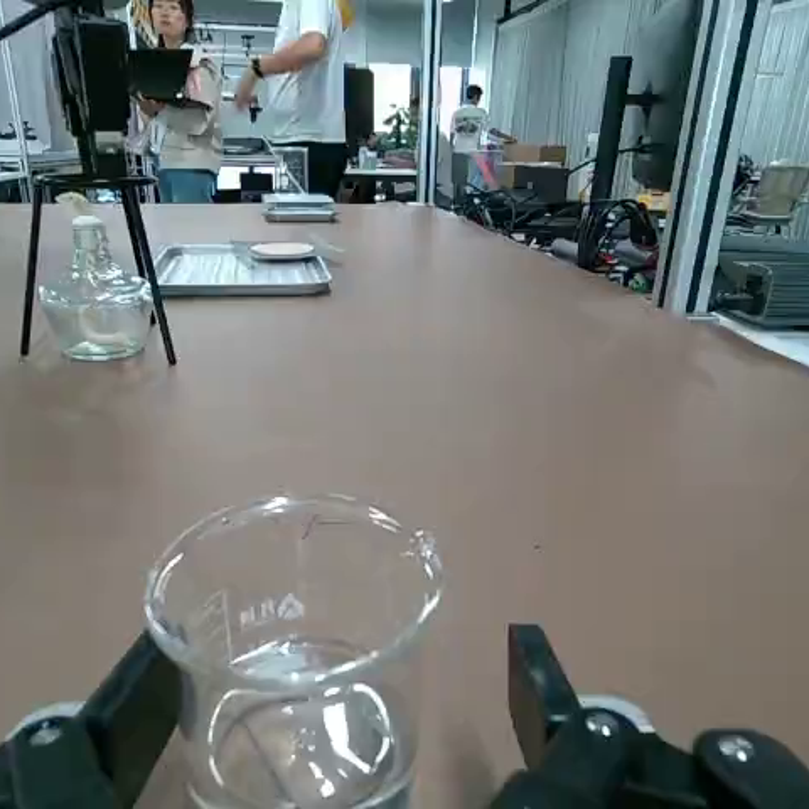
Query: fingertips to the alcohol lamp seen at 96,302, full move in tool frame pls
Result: Left: 19.5 centimetres, up: 9.3 centimetres and forward: 31.3 centimetres
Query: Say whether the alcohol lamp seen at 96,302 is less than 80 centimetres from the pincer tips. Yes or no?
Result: Yes
